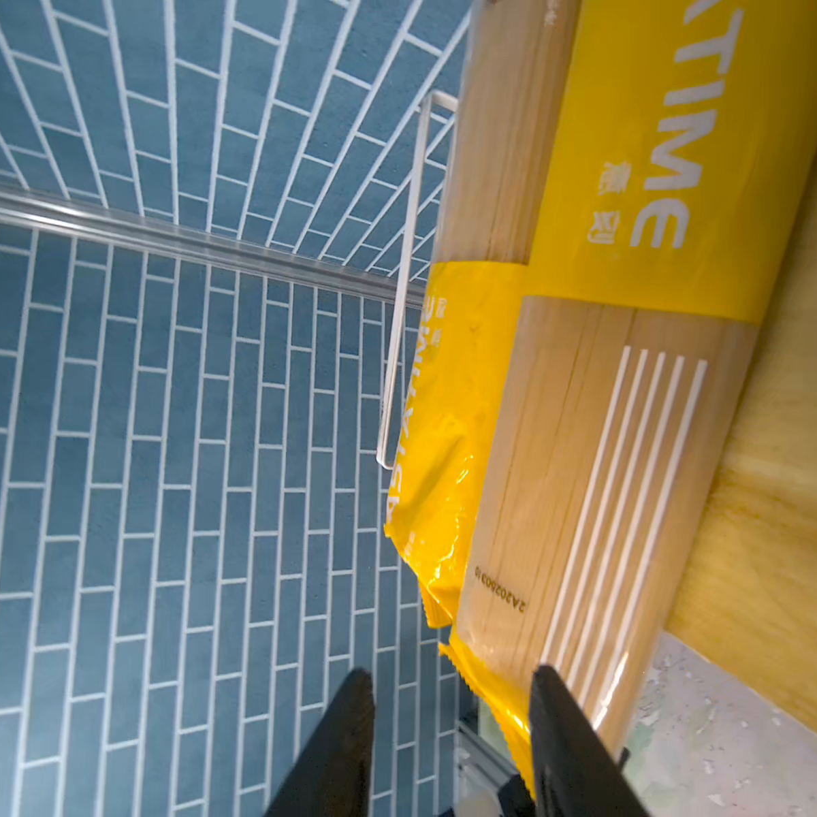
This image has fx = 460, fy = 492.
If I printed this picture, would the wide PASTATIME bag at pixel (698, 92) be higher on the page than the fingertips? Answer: Yes.
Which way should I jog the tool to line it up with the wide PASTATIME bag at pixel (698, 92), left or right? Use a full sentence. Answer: With respect to the fingers, the wide PASTATIME bag at pixel (698, 92) is located on the right.
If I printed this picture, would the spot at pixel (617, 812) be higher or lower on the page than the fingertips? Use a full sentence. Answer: In the picture, the spot at pixel (617, 812) appears lower than the fingertips.
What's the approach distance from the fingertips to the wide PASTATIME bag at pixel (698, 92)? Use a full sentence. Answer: Only counting the approach direction, the wide PASTATIME bag at pixel (698, 92) is forward of the fingertip plane by 8.5 centimeters.
